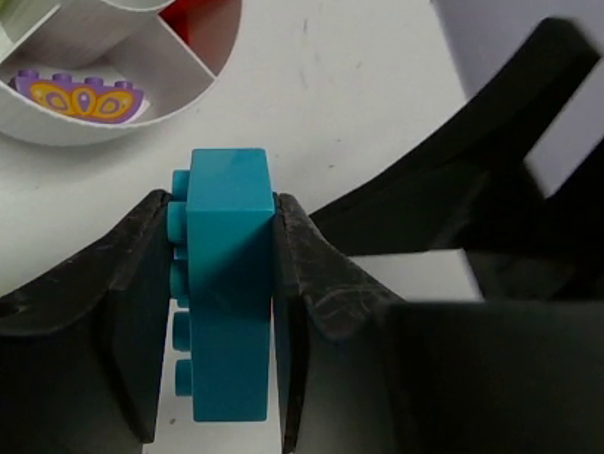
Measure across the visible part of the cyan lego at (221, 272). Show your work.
Actual size ≈ 6.9 cm
Endpoints: (221, 149), (221, 420)
Size in the image = 420 - 149 = 271 px
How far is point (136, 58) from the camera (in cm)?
29.7
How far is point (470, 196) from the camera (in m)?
0.205
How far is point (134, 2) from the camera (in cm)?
27.6
